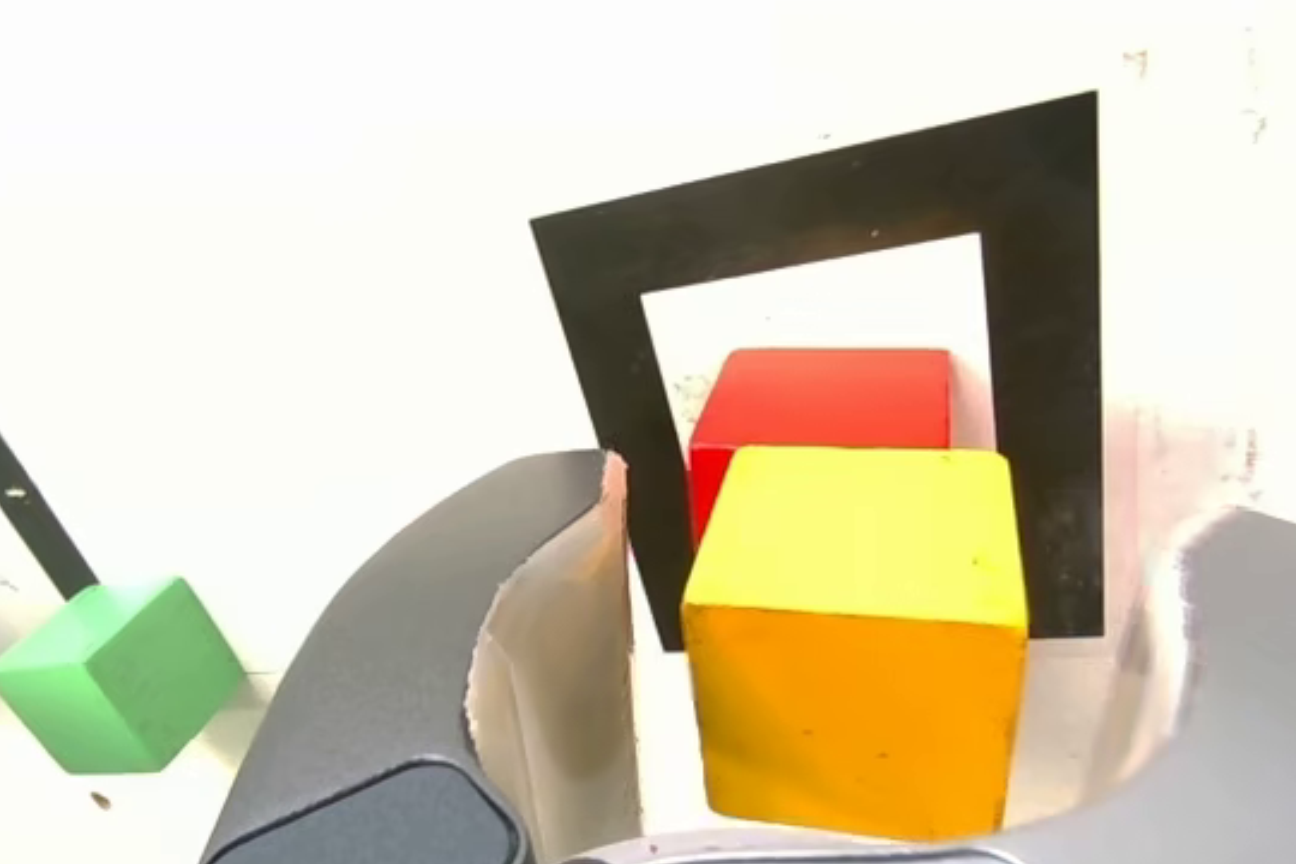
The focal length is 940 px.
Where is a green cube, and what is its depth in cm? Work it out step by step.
Pixel: (118, 680)
Endpoints: (44, 743), (206, 611)
Span in the image = √((206 - 44)² + (743 - 611)²) = 209 px
Real span ≈ 5.5 cm
Depth = focal length · real span / span in the image = 940 · 5.5 / 209 = 24.7 cm
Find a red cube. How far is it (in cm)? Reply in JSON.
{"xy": [778, 397], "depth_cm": 16.1}
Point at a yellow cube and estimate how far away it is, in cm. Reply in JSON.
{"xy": [853, 613], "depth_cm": 10.5}
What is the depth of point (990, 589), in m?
0.106
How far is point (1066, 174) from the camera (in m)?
0.148
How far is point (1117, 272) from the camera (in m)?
0.154
